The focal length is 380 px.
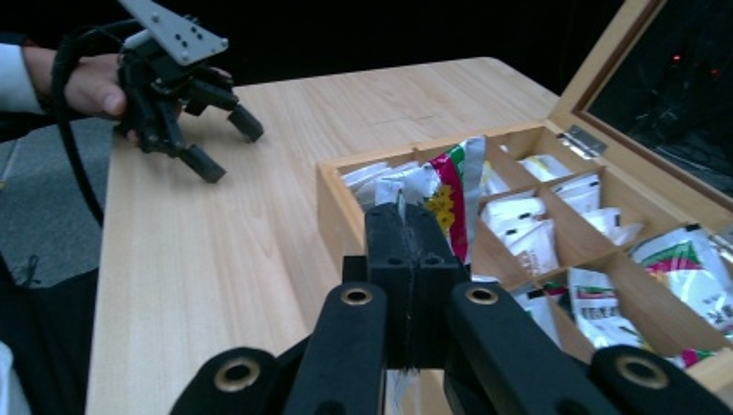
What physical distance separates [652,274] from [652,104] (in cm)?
14.4

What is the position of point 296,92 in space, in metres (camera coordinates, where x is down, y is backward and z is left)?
(-0.161, -0.524, 0.097)

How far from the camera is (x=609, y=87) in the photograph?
0.319 metres

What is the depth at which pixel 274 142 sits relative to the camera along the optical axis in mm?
432

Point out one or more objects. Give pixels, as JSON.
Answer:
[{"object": "red-and-green printed sachet", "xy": [458, 184]}]

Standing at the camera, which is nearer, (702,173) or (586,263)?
(586,263)

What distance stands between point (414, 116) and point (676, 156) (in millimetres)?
284

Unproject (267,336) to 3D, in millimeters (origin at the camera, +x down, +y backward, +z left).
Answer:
(89, -258, 68)

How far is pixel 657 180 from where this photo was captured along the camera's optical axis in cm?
28.2

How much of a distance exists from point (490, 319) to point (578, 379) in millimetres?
16

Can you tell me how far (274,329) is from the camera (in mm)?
263

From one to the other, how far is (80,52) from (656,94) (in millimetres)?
502

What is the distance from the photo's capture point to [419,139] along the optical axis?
454 mm

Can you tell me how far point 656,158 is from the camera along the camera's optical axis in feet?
0.937

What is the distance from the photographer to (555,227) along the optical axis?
0.273 m

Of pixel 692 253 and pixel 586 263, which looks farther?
pixel 692 253

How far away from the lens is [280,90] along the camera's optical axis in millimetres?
524

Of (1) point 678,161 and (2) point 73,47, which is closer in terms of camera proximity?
(1) point 678,161
